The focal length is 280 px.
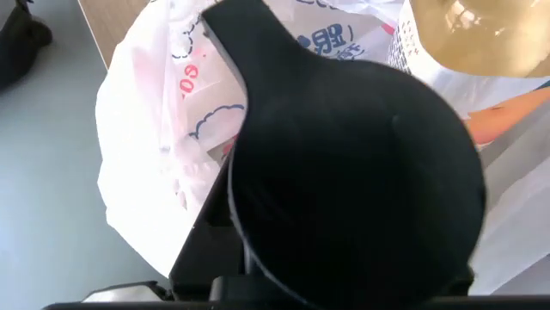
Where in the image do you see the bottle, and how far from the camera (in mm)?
[481, 31], 106 mm

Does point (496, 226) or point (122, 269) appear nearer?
point (496, 226)

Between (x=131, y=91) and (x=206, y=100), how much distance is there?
84 mm

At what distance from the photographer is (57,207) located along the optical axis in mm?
989

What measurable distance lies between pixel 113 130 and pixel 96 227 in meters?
0.98

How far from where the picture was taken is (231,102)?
0.776 ft

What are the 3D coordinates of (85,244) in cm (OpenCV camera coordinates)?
(-63.2, 30.1, 92.3)

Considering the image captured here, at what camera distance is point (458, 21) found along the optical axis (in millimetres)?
110

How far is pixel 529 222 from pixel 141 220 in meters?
0.20

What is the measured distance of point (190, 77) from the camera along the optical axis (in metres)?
0.24

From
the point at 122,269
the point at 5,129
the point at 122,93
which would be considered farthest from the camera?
the point at 5,129

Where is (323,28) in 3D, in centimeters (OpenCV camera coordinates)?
(4.4, -11.5, 25.6)

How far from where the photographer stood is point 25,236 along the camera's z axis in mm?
950

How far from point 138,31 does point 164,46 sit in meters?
0.02

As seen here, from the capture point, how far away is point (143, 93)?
0.16 meters

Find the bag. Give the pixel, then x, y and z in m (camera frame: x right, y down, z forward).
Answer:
(147, 137), at (-0.073, -0.010, 0.160)

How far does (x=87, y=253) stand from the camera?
2.986ft

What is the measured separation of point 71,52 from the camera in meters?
1.37

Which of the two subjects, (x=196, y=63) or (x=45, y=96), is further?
(x=45, y=96)
